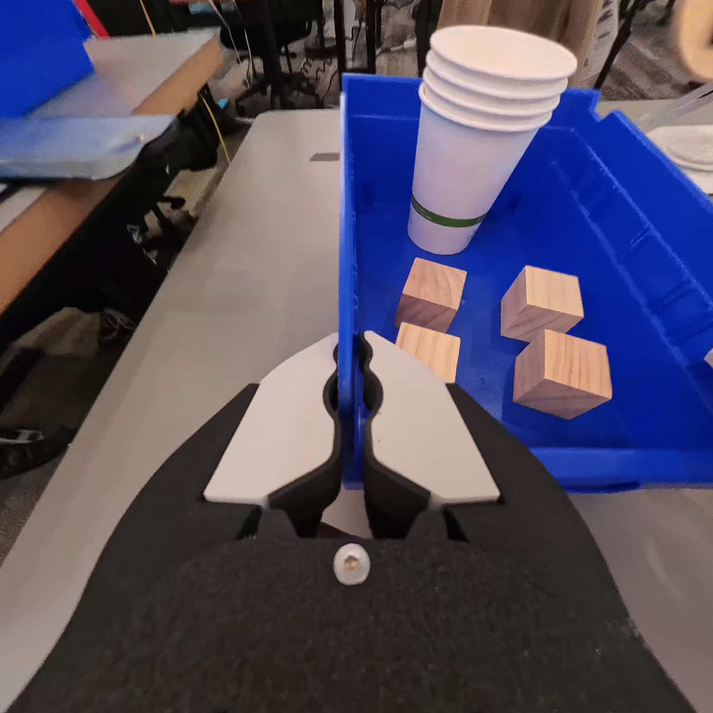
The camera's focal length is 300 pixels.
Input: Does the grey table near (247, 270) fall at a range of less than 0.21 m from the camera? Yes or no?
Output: No
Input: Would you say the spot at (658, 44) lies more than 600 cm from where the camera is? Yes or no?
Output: No
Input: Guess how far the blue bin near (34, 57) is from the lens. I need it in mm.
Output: Roughly 334 mm
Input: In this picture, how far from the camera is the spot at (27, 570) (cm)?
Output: Roughly 18.8 cm
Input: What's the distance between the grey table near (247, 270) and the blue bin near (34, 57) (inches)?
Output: Roughly 13.4 in
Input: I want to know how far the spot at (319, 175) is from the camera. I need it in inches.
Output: Roughly 16.6 in
